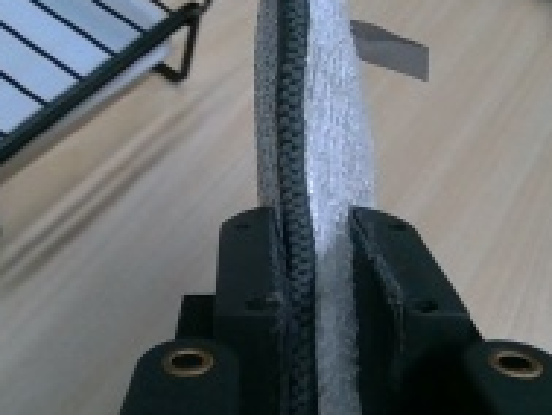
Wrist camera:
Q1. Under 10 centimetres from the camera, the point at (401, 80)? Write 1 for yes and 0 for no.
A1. 0

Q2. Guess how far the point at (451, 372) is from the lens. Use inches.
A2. Around 3.0 inches.

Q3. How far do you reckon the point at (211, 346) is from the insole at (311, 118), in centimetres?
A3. Around 5.6 centimetres.

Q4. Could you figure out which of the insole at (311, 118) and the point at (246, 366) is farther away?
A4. The insole at (311, 118).

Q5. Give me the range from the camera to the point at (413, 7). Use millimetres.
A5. Around 356 millimetres.

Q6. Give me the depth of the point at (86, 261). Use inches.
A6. Around 8.5 inches.

